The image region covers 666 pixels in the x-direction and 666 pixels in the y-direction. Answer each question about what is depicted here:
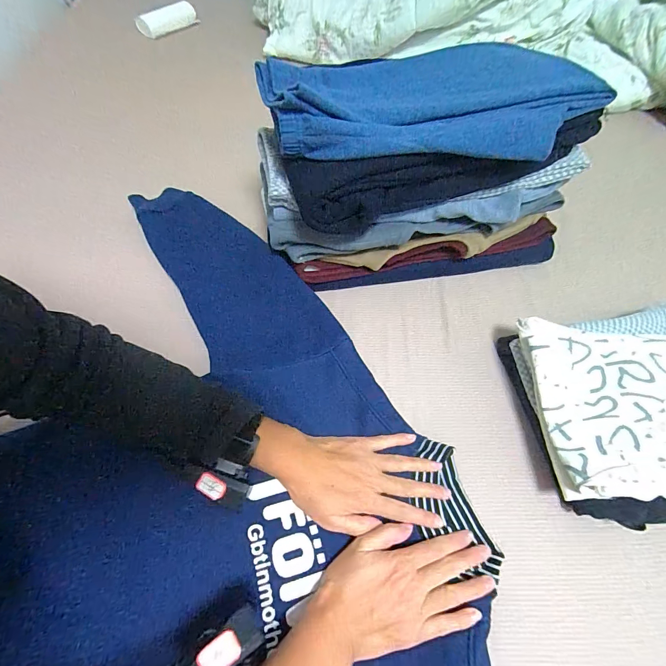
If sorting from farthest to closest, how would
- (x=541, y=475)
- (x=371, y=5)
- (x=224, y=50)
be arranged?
(x=224, y=50), (x=371, y=5), (x=541, y=475)

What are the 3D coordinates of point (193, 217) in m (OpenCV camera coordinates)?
(-0.212, -0.176, 0.546)

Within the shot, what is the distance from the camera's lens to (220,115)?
1071mm

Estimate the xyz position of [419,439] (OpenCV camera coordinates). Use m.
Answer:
(0.101, 0.124, 0.419)

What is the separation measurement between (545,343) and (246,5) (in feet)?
3.566

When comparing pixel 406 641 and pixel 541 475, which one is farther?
pixel 541 475

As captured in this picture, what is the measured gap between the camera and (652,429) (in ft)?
1.155

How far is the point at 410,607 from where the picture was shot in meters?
0.328

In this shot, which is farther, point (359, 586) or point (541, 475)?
point (541, 475)

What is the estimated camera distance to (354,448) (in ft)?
1.316

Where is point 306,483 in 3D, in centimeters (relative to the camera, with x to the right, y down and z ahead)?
(-2.7, 15.1, 36.3)

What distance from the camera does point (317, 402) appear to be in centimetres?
43.7

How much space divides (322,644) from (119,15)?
1.395 m

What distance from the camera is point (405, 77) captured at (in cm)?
41.6

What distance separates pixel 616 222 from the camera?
67.9 cm

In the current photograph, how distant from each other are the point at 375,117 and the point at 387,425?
0.334 m

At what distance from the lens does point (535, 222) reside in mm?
512

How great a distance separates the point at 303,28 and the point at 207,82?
14.26 inches

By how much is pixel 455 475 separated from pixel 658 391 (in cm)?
22.6

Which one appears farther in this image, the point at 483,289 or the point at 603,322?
the point at 483,289

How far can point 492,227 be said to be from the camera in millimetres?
467

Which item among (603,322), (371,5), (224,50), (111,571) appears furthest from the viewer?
(224,50)

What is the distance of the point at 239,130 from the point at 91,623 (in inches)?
46.42
